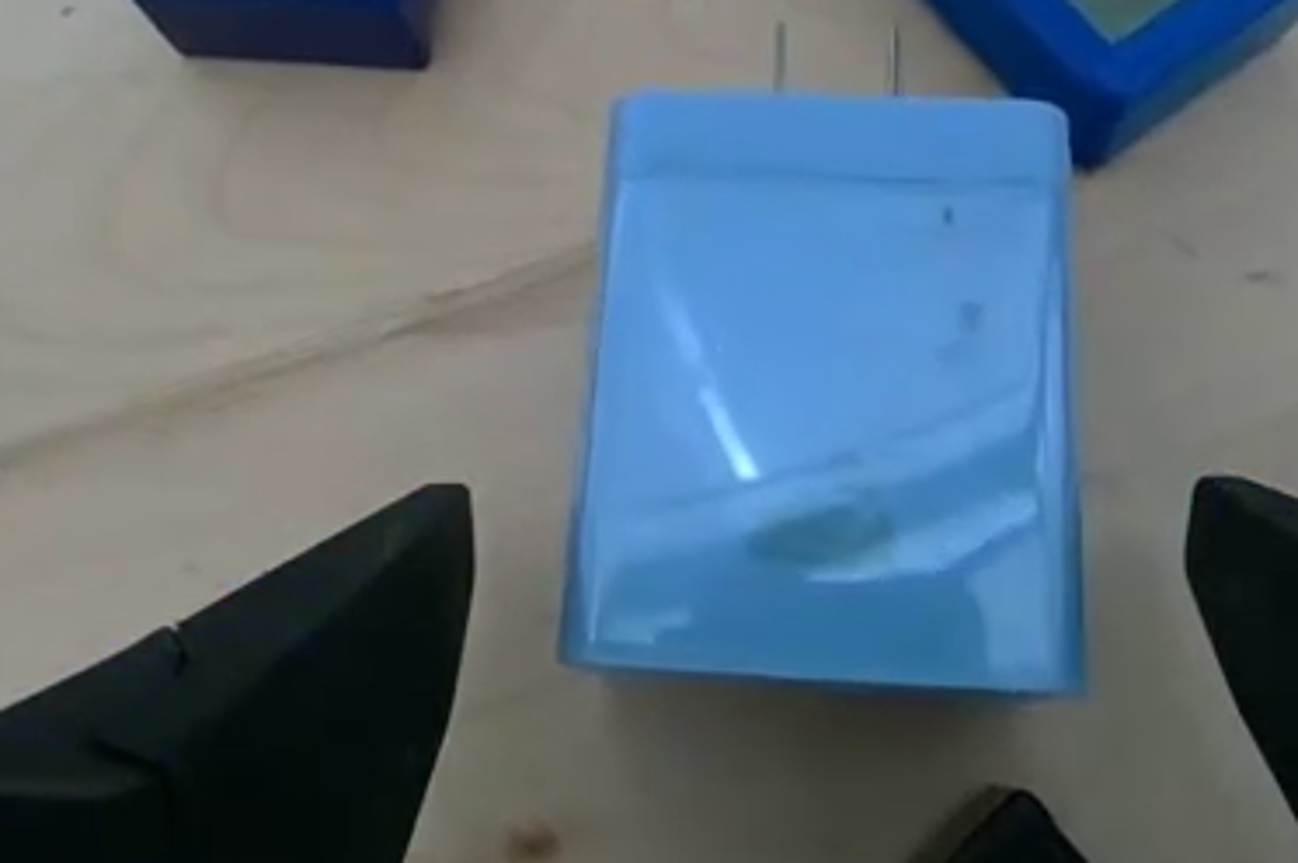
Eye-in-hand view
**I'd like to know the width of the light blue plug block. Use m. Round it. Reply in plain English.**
Probably around 0.05 m.

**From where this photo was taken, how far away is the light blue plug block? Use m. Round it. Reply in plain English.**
The depth is 0.11 m.

